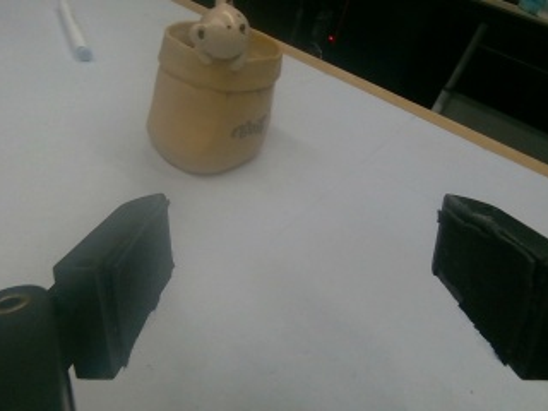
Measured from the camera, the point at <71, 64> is 32.3 centimeters away.
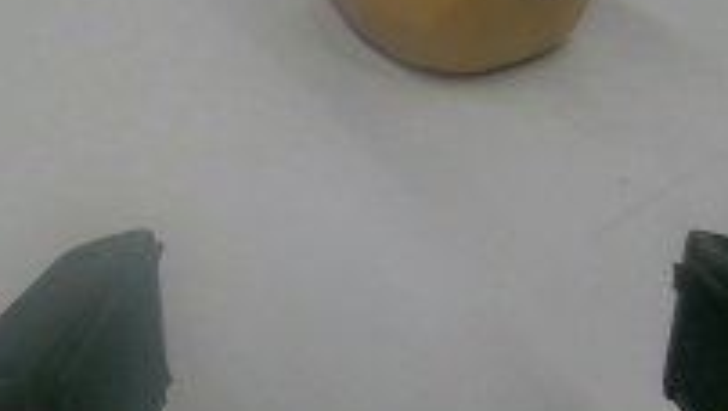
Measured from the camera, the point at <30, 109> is 18.8 centimeters away.
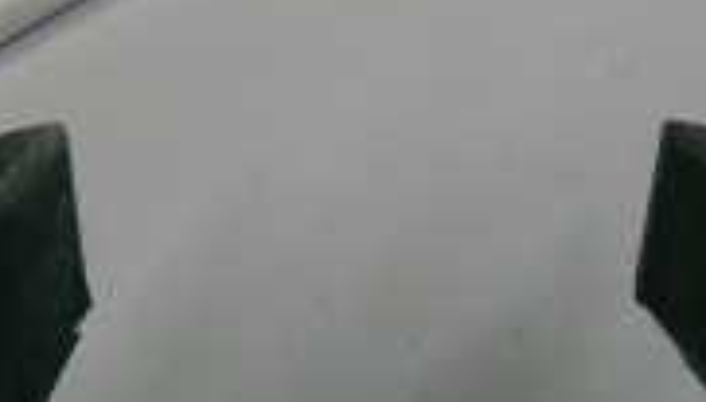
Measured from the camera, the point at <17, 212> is 8.9 centimeters away.
